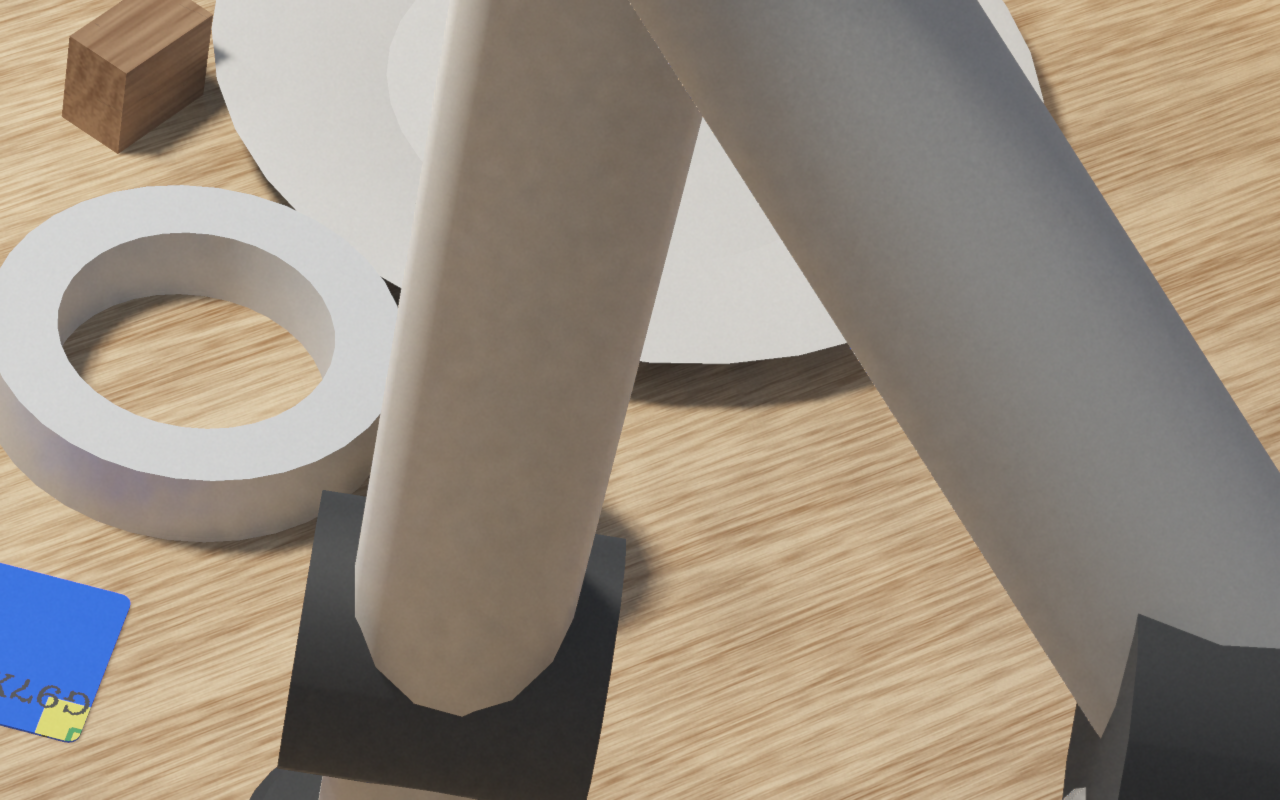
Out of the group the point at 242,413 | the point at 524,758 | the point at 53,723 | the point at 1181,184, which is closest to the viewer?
the point at 524,758

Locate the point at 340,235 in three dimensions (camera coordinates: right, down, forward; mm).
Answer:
(-85, -46, 1447)

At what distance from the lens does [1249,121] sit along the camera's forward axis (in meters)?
1.567

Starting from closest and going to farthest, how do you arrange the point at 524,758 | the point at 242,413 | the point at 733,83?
the point at 733,83 < the point at 524,758 < the point at 242,413

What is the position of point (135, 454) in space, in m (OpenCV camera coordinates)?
(-0.134, 0.014, 1.364)

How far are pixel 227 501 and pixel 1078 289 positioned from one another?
0.536m

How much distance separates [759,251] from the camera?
1.486 m

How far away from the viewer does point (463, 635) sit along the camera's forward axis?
1149mm

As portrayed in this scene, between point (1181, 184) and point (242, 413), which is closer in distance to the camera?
point (242, 413)

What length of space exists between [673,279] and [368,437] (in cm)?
12.3

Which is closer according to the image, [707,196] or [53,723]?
[53,723]

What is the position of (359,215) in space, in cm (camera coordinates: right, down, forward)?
(-8.0, -5.2, 145.8)

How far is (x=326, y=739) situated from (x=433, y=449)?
132mm

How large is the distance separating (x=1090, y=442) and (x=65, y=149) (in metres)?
0.664

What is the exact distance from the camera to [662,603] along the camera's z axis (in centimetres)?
138.8

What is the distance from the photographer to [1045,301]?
2.841ft

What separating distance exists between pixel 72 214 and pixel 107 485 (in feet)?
0.313

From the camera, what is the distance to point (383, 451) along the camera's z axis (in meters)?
1.109

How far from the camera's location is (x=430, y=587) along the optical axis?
1.132 metres

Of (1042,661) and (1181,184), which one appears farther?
(1181,184)

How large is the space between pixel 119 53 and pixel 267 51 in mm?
54

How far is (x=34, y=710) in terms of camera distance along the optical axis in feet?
4.352

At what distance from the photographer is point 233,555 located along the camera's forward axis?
1.376m
